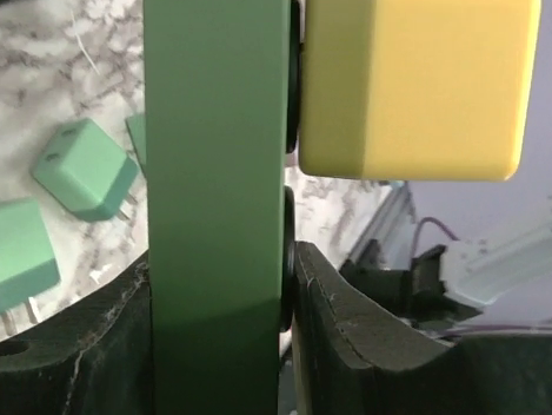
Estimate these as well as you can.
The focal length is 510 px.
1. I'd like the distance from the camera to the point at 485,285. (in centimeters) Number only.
52.6
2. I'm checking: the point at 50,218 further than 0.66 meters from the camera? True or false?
false
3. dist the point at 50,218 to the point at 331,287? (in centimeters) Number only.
21.8
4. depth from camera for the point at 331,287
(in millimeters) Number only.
107
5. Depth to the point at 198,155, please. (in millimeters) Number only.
95
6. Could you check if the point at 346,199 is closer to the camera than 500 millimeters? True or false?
false
